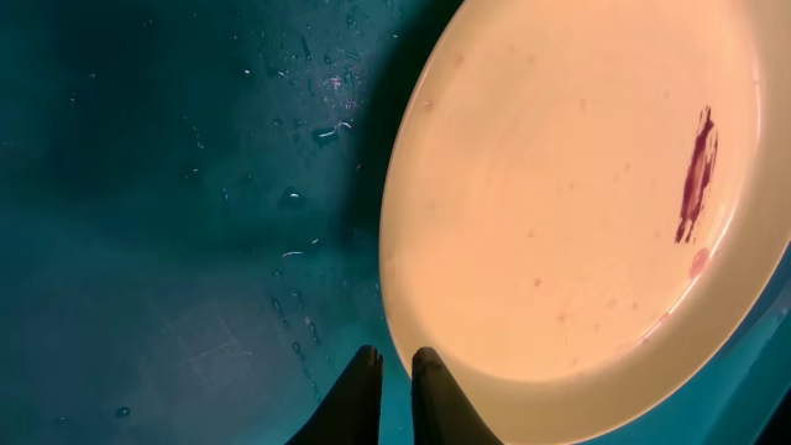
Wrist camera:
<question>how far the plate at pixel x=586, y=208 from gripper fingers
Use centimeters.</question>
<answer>about 9.4 cm</answer>
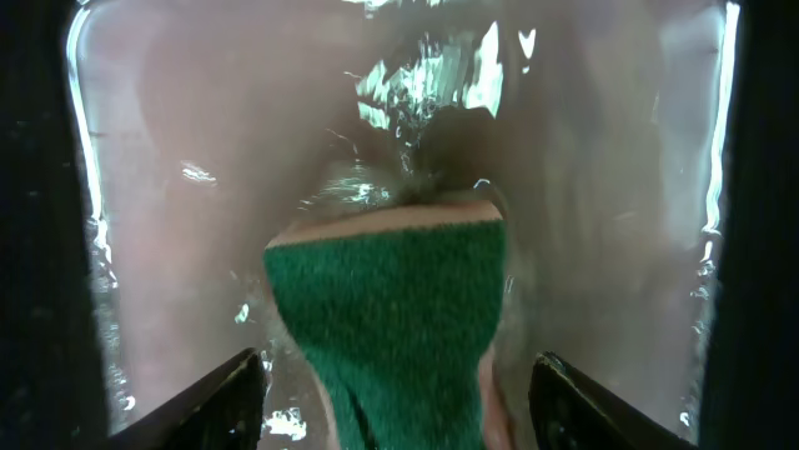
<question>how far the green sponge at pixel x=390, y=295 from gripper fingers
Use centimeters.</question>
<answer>about 2.1 cm</answer>
